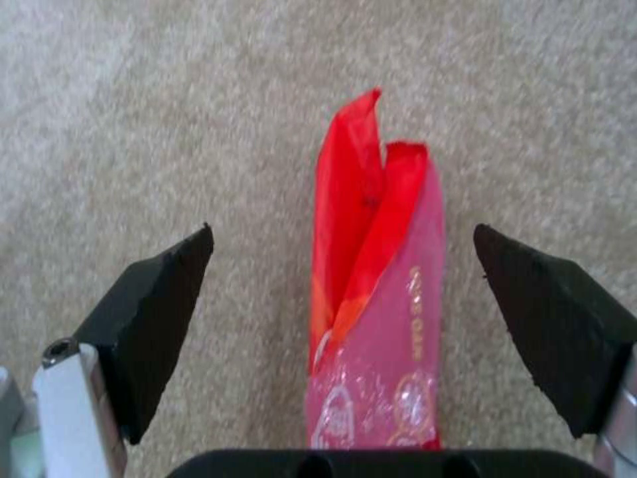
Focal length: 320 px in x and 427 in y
- Compared with pixel column 359, row 291, is pixel column 461, row 172 closer to the camera? True or false?
- false
- What's the length of the vector from pixel column 359, row 291 to pixel column 162, row 123 in millimetres?
- roughly 190 millimetres
- Distance of pixel column 261, row 238 from the lens in millimetres?
- roughly 193 millimetres
